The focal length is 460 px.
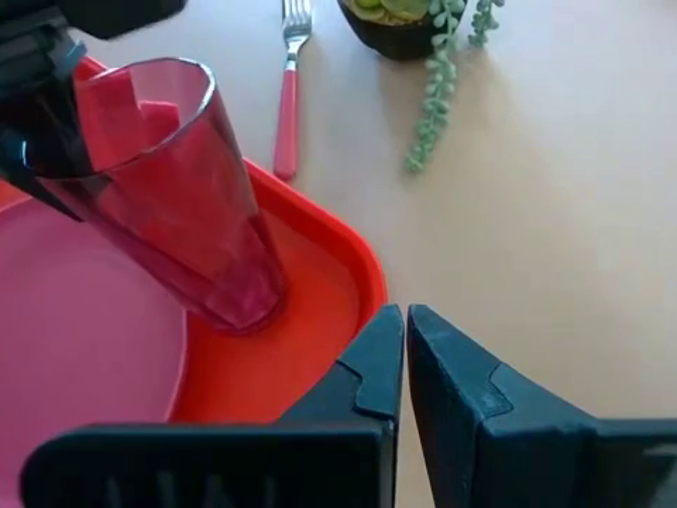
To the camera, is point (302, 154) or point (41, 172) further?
point (302, 154)

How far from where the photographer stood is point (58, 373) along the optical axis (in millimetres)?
359

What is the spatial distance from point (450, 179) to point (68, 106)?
237 millimetres

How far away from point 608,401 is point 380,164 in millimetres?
223

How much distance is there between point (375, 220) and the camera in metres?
0.340

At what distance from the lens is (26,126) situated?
202mm

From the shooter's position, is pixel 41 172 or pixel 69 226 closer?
pixel 41 172

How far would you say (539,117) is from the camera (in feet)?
1.081

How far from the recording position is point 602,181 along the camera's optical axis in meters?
0.305

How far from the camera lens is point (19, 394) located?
0.361 metres

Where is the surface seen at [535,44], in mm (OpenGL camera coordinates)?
(153, 163, -347)

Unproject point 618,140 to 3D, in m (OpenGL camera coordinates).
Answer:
(0.197, 0.080, -0.310)

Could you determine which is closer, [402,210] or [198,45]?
[402,210]

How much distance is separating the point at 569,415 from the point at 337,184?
30.8 cm

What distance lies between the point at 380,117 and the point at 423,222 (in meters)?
0.095

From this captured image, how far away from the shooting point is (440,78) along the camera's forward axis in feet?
1.151

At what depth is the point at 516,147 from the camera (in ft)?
1.075
